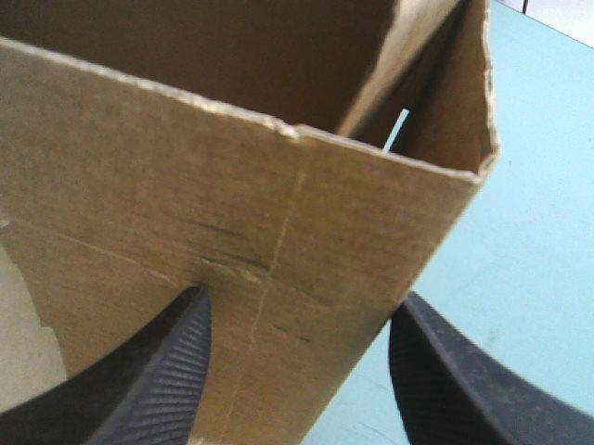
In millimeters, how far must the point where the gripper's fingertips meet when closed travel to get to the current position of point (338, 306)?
14

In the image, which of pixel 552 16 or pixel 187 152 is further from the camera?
pixel 552 16

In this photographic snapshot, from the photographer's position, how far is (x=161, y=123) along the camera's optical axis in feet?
0.29

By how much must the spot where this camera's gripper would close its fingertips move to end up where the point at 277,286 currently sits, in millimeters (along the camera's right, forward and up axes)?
(-6, -8, 11)

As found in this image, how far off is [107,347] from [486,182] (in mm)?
283

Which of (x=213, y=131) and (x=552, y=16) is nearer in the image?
(x=213, y=131)

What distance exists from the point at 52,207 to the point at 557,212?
0.34m

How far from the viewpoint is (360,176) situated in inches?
3.34

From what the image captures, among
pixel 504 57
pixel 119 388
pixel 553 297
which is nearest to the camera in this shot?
pixel 119 388

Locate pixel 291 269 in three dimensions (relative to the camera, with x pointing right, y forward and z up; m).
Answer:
(-0.001, 0.109, -0.016)

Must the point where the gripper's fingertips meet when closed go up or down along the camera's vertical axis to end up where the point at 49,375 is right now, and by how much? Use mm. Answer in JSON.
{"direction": "down", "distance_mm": 47}

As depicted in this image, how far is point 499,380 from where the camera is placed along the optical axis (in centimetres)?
7.9

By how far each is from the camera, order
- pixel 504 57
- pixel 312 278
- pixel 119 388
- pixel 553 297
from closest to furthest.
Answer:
pixel 119 388 < pixel 312 278 < pixel 553 297 < pixel 504 57

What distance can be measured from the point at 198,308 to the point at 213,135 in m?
0.04

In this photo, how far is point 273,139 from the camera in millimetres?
84

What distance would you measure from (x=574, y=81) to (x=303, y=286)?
17.28 inches

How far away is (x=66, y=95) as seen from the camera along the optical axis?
0.09 meters

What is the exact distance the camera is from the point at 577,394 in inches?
10.31

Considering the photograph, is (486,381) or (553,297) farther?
(553,297)

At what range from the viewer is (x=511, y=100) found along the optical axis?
404 mm

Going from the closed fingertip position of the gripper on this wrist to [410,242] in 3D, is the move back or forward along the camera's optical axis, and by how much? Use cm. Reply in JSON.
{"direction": "back", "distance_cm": 2.9}

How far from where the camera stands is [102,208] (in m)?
0.11

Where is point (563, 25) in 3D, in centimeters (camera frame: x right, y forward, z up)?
(28.3, 48.9, 18.6)

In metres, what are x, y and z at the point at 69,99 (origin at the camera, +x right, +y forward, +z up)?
(-0.045, 0.091, 0.020)

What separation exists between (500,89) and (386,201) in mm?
375

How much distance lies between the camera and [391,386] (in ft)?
0.81

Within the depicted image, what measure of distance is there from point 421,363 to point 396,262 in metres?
0.02
